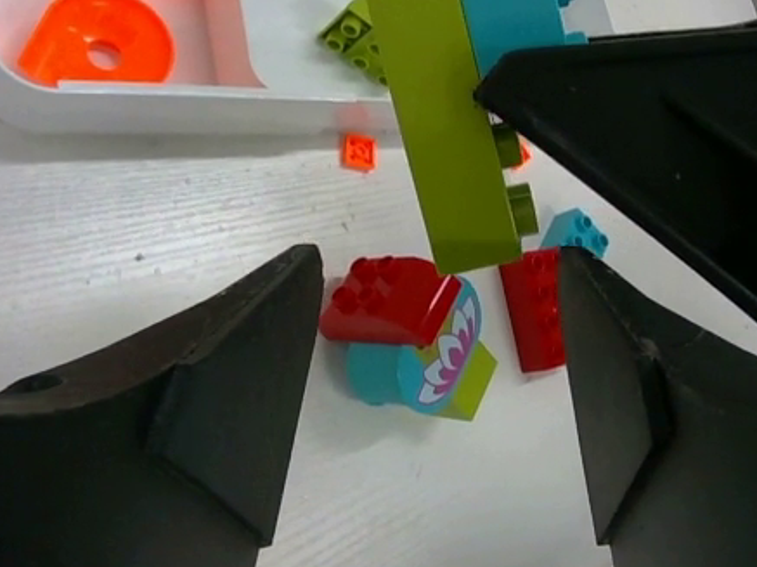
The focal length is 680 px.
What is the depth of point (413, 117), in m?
0.145
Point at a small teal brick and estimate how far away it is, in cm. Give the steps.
Location: (572, 229)
Edges: (549, 226), (605, 235)
Span in the image = sqrt((605 - 549)^2 + (235 - 226)^2) = 57 px
Physical span: about 3.4 cm
Depth = focal length * physical span / span in the image = 680 * 3.4 / 57 = 40.6 cm
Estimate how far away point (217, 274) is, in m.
0.280
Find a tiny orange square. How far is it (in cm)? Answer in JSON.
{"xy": [357, 151], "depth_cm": 33.8}
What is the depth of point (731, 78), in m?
0.132
